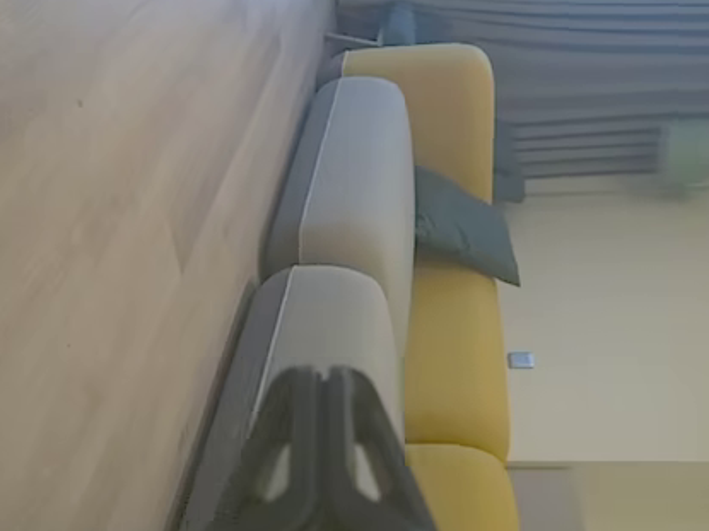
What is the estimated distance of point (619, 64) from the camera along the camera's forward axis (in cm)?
382.5

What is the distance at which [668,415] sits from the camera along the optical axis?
2823 mm

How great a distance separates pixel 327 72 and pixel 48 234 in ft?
7.469

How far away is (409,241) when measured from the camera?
2482 millimetres

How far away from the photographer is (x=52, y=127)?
3.495 feet

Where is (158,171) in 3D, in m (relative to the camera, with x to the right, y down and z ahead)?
(-0.346, -0.164, 1.456)

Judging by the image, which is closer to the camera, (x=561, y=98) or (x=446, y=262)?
(x=446, y=262)

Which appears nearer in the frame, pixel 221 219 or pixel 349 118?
pixel 221 219

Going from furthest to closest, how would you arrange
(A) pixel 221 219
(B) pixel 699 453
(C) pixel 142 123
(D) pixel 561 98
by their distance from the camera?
(D) pixel 561 98, (B) pixel 699 453, (A) pixel 221 219, (C) pixel 142 123

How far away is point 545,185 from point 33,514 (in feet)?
11.464

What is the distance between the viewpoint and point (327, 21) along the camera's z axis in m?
3.511

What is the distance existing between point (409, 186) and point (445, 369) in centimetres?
58.4

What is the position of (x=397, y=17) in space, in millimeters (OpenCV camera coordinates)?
(174, -1052, 3566)

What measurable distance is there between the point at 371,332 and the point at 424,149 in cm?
148.2

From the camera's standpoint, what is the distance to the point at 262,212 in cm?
221.6

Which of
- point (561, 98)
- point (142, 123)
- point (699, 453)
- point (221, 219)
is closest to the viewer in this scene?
point (142, 123)

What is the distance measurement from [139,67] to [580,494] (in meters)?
2.069

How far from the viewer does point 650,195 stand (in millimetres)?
4018

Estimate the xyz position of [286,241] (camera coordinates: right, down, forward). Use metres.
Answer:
(-0.180, -0.062, 2.149)

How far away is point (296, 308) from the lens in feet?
6.210

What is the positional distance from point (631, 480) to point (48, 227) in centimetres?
224.4

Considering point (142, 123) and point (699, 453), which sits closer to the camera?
point (142, 123)

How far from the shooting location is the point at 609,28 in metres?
3.748
